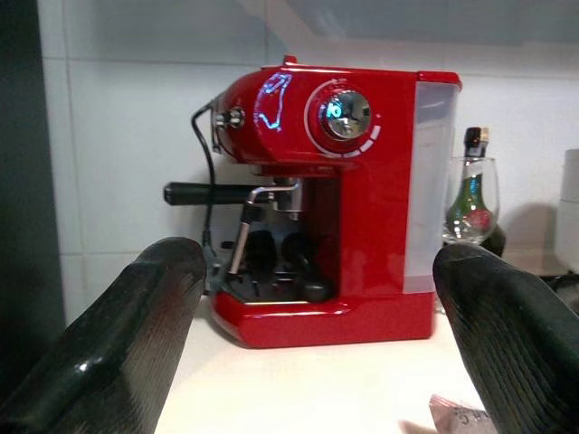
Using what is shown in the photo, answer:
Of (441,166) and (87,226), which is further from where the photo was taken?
(87,226)

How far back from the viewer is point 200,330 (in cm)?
41.7

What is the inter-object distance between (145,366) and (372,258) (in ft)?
1.098

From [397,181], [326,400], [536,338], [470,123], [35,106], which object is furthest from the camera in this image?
[470,123]

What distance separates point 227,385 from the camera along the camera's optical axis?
0.316 metres

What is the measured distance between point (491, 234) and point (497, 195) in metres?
0.058

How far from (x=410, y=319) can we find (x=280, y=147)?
23.0 centimetres

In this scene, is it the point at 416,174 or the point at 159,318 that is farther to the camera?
the point at 416,174

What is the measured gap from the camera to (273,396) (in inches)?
11.81

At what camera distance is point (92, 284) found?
0.560 metres

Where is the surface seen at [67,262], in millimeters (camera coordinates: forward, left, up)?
(548, 334, -69)

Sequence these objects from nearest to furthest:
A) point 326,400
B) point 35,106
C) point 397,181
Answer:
point 326,400 < point 397,181 < point 35,106

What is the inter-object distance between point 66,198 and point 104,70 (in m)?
0.192

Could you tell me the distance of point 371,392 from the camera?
0.307 metres

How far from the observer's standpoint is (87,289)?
560 millimetres

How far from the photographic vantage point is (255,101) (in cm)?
33.9

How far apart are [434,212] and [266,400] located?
25.1 centimetres

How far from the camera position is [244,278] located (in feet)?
1.532

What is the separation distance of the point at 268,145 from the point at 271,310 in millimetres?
168

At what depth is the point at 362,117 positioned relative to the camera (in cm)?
34.0

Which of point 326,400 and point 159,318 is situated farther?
point 326,400

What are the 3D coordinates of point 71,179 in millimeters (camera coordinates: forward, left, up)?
(532, 318, 54)

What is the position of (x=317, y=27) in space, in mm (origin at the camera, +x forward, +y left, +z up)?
(546, -40, 283)
